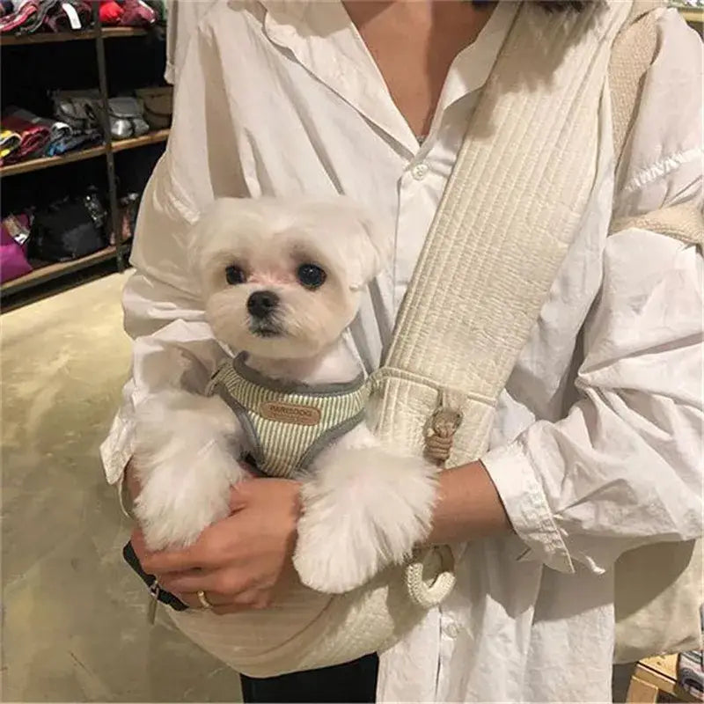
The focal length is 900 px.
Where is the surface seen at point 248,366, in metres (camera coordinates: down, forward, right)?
(0.01, 0.91, -0.10)

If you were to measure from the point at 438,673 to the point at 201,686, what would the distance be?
1014 millimetres

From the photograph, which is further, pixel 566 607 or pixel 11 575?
pixel 11 575

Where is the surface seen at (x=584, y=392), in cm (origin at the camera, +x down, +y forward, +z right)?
(4, 79, 20)

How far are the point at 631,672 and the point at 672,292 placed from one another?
3.04 ft

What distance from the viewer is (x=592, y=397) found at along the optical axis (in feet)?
2.54

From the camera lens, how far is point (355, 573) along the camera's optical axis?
80 centimetres

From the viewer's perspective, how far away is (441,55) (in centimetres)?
88

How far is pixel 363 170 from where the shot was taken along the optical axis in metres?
0.86

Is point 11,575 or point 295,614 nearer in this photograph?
point 295,614

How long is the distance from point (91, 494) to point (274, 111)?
166 cm

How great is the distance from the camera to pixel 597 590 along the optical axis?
34.4 inches

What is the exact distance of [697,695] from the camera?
4.10ft

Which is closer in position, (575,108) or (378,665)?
(575,108)

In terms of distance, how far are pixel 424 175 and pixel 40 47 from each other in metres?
3.14

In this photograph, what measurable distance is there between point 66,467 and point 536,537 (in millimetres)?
1866

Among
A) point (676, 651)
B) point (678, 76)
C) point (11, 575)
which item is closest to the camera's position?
point (678, 76)

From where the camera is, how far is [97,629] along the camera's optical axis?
1.90m

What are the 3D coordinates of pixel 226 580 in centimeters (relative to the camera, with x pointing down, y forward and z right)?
(20, 80, -11)

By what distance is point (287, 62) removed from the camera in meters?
0.86

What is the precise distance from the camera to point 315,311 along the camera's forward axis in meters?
0.84

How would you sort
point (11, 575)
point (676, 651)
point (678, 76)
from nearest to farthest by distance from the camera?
point (678, 76) → point (676, 651) → point (11, 575)

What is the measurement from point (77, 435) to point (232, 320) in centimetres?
185
